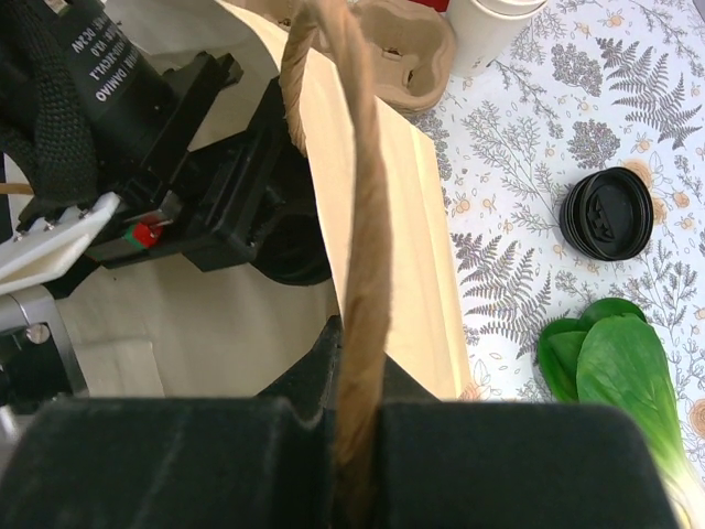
In this image, the depth of the surface at <644, 162> is roughly 48 cm.
The scene depth at the surface at <523, 127> is 47 cm.
The extra depth of the surface at <514, 57> over the surface at <8, 412> is 37 cm.
In camera coordinates, the surface at <459, 224> has a depth of 45 cm.
The straight-line distance between the surface at <133, 212> and the surface at <644, 162> is 53 cm.
